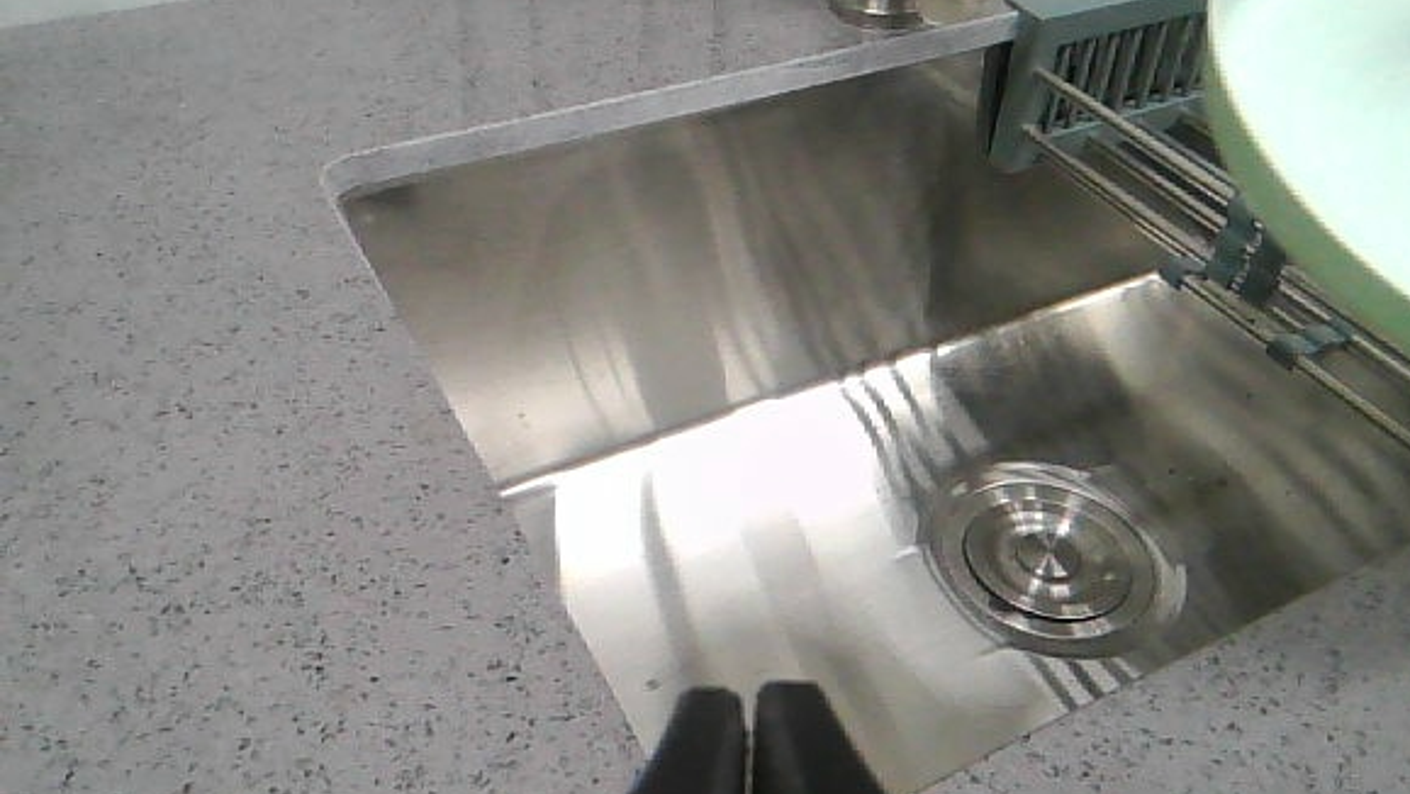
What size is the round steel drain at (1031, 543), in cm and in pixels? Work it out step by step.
Actual span ≈ 12.4 cm
Endpoints: (977, 475), (1119, 651)
Apparent span = √((1119 − 977)² + (651 − 475)²) = 226 px
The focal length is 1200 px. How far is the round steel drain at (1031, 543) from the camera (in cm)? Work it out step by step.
Depth = focal length × actual span / apparent span = 1200 × 12.4 / 226 = 65.8 cm
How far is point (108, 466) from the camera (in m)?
0.36
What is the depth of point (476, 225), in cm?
52.9
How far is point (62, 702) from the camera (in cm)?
29.9
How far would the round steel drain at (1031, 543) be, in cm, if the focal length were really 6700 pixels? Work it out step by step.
Depth = focal length × actual span / apparent span = 6700 × 12.4 / 226 = 367.6 cm
